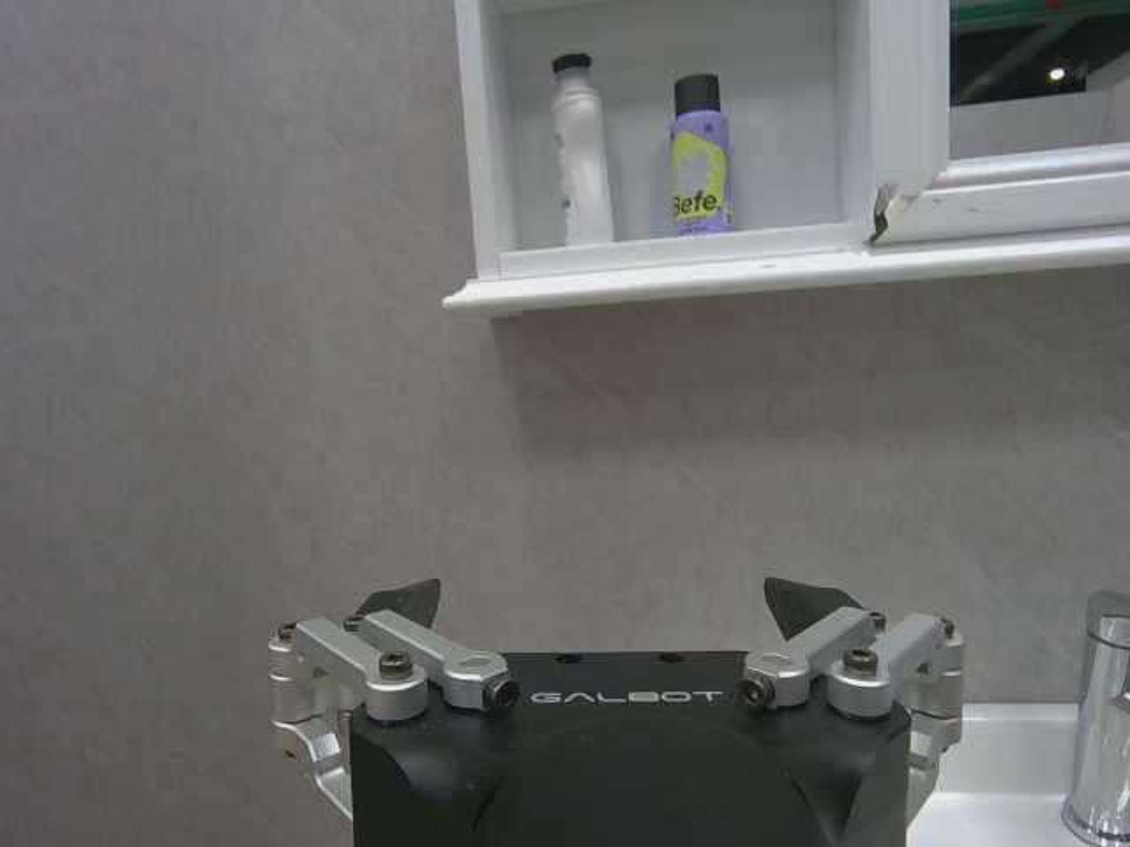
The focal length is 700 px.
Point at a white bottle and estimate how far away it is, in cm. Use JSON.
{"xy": [578, 110], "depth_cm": 52.0}
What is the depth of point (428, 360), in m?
0.632
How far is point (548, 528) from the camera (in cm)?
63.8
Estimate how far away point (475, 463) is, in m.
0.639
